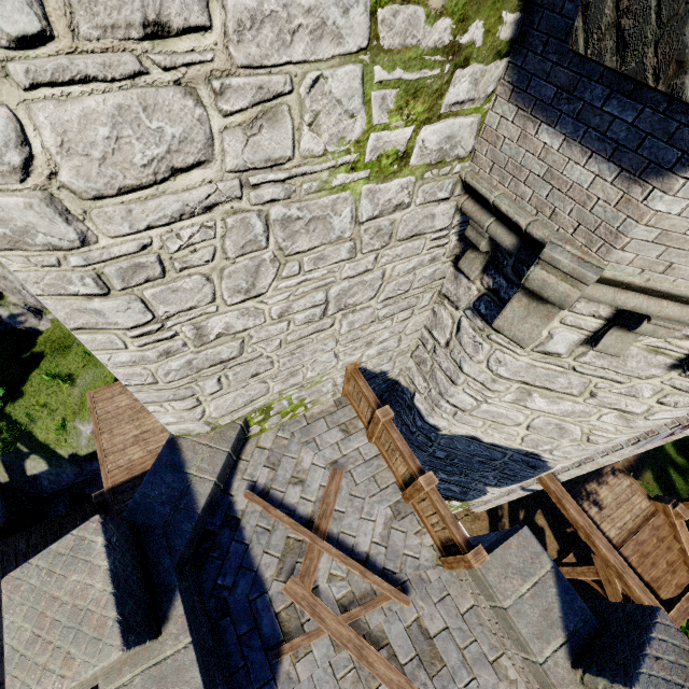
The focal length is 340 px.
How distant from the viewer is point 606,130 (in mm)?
2529

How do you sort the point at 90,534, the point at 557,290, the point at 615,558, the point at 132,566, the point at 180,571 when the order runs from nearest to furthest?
the point at 557,290, the point at 90,534, the point at 132,566, the point at 180,571, the point at 615,558

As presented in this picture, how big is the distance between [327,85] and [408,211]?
1.65 metres

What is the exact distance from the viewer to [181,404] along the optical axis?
4.41 m

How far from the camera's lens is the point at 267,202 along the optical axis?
2.80 metres

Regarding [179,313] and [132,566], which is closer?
[179,313]

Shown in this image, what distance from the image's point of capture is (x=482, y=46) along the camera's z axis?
2699 millimetres

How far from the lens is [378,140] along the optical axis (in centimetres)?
287

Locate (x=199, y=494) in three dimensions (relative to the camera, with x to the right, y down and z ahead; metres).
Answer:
(-2.05, 2.13, 4.88)

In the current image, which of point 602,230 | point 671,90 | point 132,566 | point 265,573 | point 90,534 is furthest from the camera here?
point 265,573

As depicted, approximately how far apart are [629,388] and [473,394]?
215 centimetres

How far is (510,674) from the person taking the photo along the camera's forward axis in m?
4.87

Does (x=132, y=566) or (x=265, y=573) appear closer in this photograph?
(x=132, y=566)

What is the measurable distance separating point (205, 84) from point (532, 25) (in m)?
2.54

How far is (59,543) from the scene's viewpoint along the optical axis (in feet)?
12.4

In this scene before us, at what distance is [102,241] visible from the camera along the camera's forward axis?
2.38 meters

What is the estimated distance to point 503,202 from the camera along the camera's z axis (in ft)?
11.1

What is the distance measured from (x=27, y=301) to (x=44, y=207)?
13.8 metres

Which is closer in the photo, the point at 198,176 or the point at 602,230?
the point at 198,176

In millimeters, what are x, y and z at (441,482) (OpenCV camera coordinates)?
(2903, 4122, 10266)

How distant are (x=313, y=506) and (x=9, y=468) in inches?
496

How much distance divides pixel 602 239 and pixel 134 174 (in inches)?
139

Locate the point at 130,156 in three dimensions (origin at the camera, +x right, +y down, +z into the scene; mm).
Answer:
(-1295, -1139, 2088)
